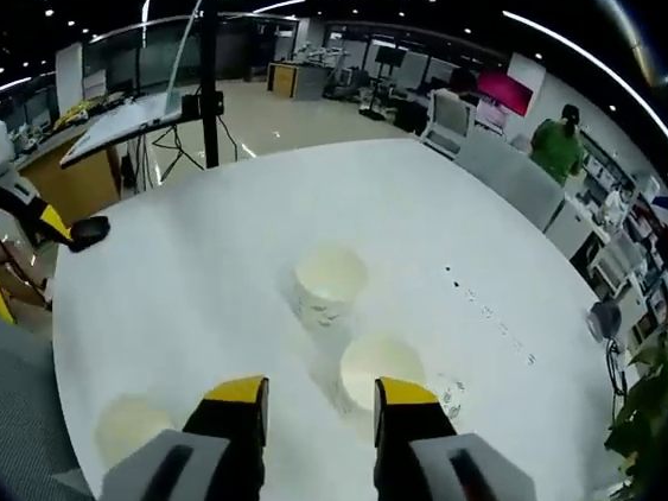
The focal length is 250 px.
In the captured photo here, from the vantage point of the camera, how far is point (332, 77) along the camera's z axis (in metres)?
4.049

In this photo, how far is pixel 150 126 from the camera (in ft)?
1.007

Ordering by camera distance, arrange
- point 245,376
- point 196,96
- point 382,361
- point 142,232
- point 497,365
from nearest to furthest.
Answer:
point 382,361 < point 245,376 < point 497,365 < point 142,232 < point 196,96

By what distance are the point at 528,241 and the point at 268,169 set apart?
0.751 meters

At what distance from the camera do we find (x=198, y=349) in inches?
9.02

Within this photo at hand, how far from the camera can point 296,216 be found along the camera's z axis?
0.423 metres

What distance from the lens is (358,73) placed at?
3.967 m

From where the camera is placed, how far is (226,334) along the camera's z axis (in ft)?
0.826

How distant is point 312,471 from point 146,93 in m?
6.064

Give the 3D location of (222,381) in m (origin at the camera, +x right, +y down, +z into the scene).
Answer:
(-0.114, 0.136, 0.213)

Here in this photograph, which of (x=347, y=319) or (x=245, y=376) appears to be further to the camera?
(x=347, y=319)

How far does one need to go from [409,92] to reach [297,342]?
4.317 m

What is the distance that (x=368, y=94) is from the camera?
4.048 m

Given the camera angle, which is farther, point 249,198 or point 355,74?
point 355,74

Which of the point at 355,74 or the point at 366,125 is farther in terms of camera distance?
the point at 355,74

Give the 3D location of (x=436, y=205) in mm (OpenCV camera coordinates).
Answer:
(247, -108, 560)

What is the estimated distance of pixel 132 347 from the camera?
203mm

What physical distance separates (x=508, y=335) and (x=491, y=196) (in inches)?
22.42

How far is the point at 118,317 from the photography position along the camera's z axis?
0.722 feet

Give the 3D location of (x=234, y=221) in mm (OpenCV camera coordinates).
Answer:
(-163, -49, 384)

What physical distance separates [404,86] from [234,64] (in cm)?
363.7

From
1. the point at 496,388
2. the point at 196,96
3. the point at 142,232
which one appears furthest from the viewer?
the point at 196,96

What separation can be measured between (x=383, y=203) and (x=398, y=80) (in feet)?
15.199
